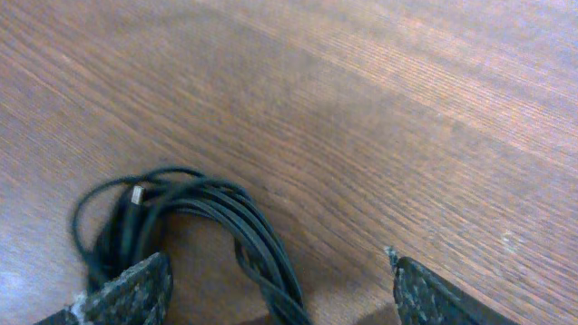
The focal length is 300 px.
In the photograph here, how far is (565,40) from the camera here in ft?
0.643

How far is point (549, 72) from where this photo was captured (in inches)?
7.34

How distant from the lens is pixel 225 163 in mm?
166

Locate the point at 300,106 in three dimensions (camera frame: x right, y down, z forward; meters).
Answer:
(0.007, -0.034, 0.180)

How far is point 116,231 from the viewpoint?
144mm

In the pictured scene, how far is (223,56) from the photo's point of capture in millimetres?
196

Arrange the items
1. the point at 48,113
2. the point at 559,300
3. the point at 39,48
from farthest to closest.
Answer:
the point at 39,48 → the point at 48,113 → the point at 559,300

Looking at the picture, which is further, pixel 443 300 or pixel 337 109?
pixel 337 109

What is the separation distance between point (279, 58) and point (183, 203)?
11.3cm

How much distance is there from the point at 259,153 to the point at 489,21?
7.29 inches

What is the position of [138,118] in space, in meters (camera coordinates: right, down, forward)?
(-0.092, -0.027, 0.179)

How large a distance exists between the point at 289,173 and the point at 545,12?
21.5cm

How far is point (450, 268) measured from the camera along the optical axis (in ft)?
0.470

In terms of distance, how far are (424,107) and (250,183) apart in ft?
0.371

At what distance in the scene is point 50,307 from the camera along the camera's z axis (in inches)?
5.47

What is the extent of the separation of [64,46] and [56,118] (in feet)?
0.196

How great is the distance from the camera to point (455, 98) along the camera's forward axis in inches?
7.10

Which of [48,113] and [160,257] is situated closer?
[160,257]

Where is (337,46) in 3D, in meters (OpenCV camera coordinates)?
(0.033, -0.078, 0.198)

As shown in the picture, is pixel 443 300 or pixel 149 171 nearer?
pixel 443 300

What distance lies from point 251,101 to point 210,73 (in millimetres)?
35

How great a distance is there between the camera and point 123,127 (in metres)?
0.177

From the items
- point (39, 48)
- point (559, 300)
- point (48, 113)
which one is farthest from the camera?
point (39, 48)
